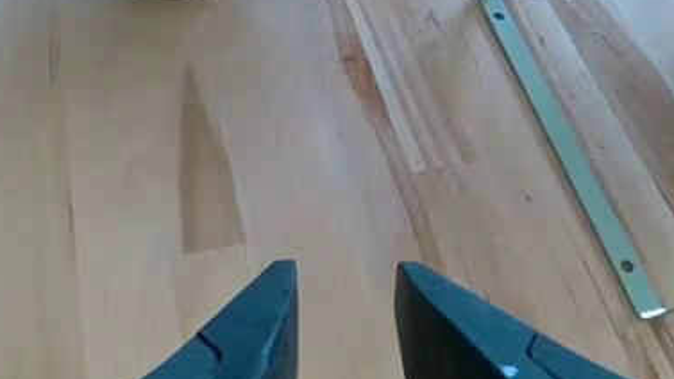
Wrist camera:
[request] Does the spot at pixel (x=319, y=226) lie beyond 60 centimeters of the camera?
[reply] No
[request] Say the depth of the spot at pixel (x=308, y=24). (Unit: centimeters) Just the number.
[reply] 35.9
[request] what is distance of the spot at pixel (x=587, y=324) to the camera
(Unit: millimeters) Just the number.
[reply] 290
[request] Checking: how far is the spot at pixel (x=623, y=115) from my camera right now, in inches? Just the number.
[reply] 13.8
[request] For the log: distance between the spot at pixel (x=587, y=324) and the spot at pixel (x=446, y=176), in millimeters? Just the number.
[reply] 101
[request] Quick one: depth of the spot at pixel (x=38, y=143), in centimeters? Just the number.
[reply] 30.1
